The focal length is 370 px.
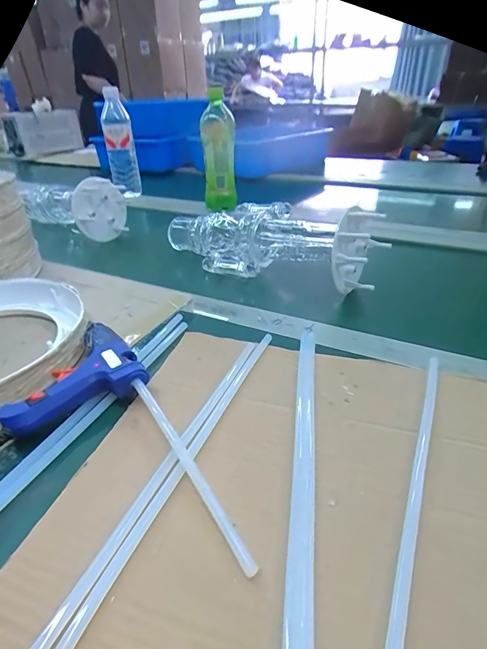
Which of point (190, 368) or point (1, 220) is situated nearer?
point (190, 368)

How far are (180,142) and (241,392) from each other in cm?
115.9

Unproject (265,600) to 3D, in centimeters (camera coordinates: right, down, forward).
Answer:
(1.1, 13.8, 18.4)

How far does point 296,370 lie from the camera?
326mm

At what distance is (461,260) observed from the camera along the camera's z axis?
59.5 cm

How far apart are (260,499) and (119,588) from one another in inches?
3.47

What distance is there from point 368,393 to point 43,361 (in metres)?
0.271

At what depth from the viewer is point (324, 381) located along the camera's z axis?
0.316 meters

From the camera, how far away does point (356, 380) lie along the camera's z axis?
314mm

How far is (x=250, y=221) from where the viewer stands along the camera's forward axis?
20.68 inches

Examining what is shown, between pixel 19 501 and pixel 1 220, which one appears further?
pixel 1 220

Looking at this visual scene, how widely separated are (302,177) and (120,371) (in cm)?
90.1

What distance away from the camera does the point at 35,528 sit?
220 millimetres

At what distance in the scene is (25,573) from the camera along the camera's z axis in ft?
0.655

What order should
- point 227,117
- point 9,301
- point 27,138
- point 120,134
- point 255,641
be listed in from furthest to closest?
1. point 27,138
2. point 120,134
3. point 227,117
4. point 9,301
5. point 255,641

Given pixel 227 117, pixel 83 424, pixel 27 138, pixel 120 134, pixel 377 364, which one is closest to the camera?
pixel 83 424

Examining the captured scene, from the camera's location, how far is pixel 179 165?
4.206ft

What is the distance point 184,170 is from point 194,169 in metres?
0.052

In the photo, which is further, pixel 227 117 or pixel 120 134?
pixel 120 134

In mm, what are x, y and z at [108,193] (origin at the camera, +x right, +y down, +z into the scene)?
(-243, -237, 665)

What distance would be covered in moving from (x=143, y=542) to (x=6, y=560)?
0.246 feet

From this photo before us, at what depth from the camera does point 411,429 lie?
10.62 inches

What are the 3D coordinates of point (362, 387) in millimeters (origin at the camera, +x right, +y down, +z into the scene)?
(99, 53, 308)
